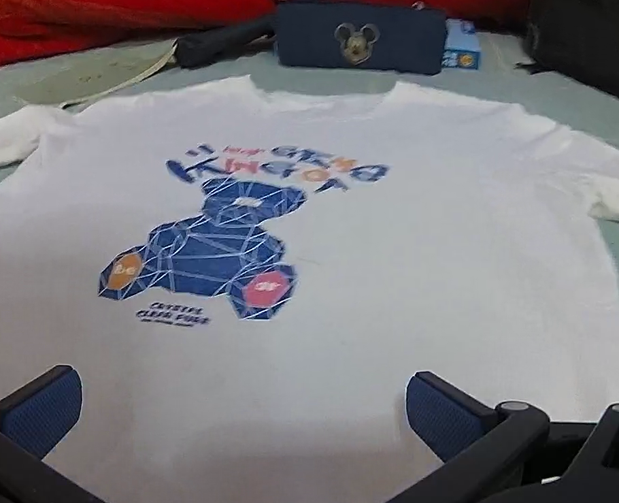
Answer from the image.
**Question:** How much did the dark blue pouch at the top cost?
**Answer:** I can't tell what the pouch cost from the photo.

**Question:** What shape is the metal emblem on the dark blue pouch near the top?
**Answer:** a mouse head with round ears

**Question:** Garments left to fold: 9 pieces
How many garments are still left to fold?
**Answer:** There are 9 pieces left to fold.

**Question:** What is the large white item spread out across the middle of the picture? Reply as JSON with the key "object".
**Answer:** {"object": "T-shirt"}

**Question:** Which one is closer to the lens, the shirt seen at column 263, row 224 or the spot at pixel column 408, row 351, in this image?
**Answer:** The spot at pixel column 408, row 351 is the nearer one.

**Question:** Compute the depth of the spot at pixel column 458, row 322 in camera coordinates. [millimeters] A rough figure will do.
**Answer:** It's 218mm away.

